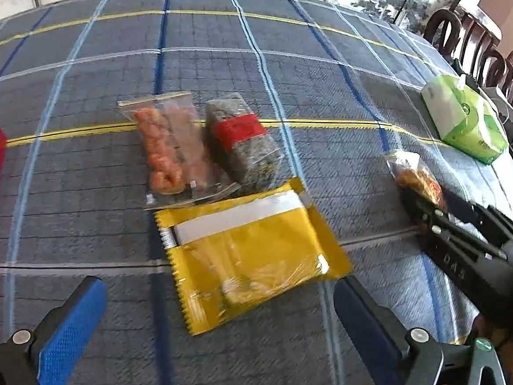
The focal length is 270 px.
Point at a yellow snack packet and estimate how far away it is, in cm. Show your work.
Position in the image: (237, 253)
Opposite edges: (239, 197), (269, 297)
Apparent span = sqrt((269 - 239)^2 + (297 - 197)^2) = 104 px
Physical span: about 5.9 cm
Distance = focal length * physical span / apparent span = 270 * 5.9 / 104 = 15.3 cm
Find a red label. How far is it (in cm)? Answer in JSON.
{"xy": [235, 129], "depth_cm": 16.2}
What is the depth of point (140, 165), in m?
0.184
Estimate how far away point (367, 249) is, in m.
0.175
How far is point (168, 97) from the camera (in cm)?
19.4
